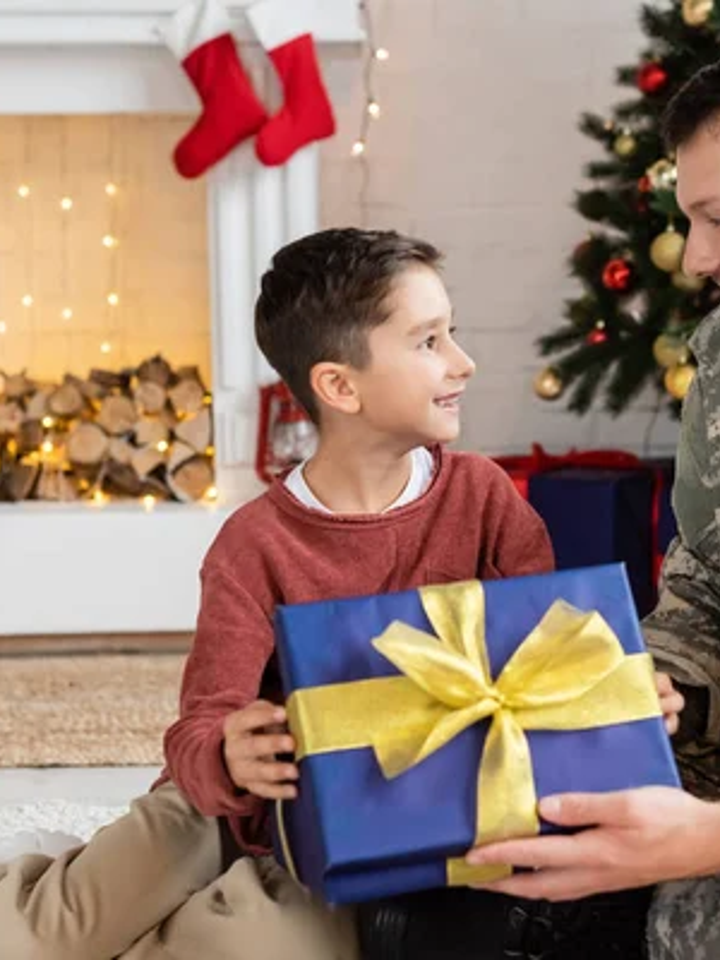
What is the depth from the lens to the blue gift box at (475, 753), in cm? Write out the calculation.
Edge pixels: (273, 817), (676, 760)
True span across the view ≈ 35.4 cm
Span in pixels = √((676 − 273)² + (817 − 760)²) = 407 px
Focal length ≈ 1820 px
Distance = focal length × true span ÷ span in pixels = 1820 × 35.4 ÷ 407 = 158.3 cm
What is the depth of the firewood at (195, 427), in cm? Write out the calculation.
Edge pixels: (201, 409), (201, 451)
True span across the view ≈ 9.2 cm
Span in pixels = 451 − 409 = 42 px
Distance = focal length × true span ÷ span in pixels = 1820 × 9.2 ÷ 42 = 398.7 cm
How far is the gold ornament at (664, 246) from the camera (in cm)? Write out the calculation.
Edge pixels: (668, 225), (667, 273)
True span across the view ≈ 8.7 cm
Span in pixels = √((668 − 667)² + (273 − 225)²) = 48 px
Distance = focal length × true span ÷ span in pixels = 1820 × 8.7 ÷ 48 = 329.9 cm
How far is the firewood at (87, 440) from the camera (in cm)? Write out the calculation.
Edge pixels: (66, 443), (109, 443)
True span across the view ≈ 9.3 cm
Span in pixels = 109 − 66 = 43 px
Distance = focal length × true span ÷ span in pixels = 1820 × 9.3 ÷ 43 = 393.6 cm
